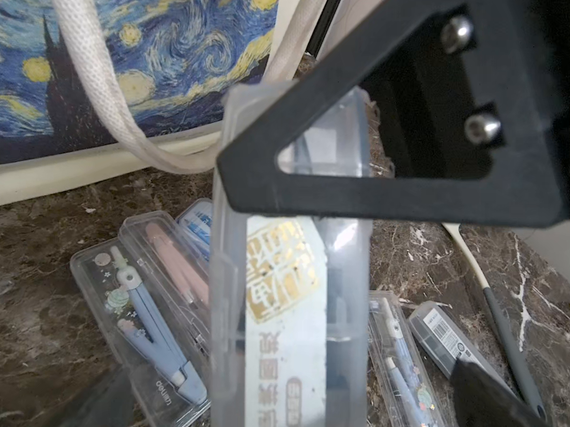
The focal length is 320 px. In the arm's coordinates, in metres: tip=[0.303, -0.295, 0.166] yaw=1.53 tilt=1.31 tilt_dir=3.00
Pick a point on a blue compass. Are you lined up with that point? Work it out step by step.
Blue compass: pixel (142, 325)
Going straight down, the gripper lands at: (290, 380)
Error right in the image ≈ -0.055 m
Error up in the image ≈ 0.073 m
Image right, in the arm's axes = (cos(yaw), sin(yaw)) = (cos(1.53), sin(1.53)) = (0.041, 0.999)
Image up, in the arm's axes = (-sin(yaw), cos(yaw)) = (-0.999, 0.041)
Move = error right × image right + error up × image up = -0.055 × (0.041, 0.999) + 0.073 × (-0.999, 0.041) = (-0.075, -0.052) m
Target = tip + move = (0.303, -0.295) + (-0.075, -0.052) = (0.228, -0.347) m
Distance to move = √((-0.075)² + (-0.052)²) = 0.091 m
Lined up (within 0.02 m)? 0.091 ≥ 0.02, so no
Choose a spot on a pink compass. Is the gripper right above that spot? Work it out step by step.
Pink compass: pixel (178, 270)
Going straight down, the gripper lands at: (290, 380)
Error right in the image ≈ -0.043 m
Error up in the image ≈ 0.114 m
Image right, in the arm's axes = (cos(yaw), sin(yaw)) = (cos(1.53), sin(1.53)) = (0.041, 0.999)
Image up, in the arm's axes = (-sin(yaw), cos(yaw)) = (-0.999, 0.041)
Move = error right × image right + error up × image up = -0.043 × (0.041, 0.999) + 0.114 × (-0.999, 0.041) = (-0.116, -0.038) m
Target = tip + move = (0.303, -0.295) + (-0.116, -0.038) = (0.187, -0.333) m
Distance to move = √((-0.116)² + (-0.038)²) = 0.122 m
Lined up (within 0.02 m)? 0.122 ≥ 0.02, so no
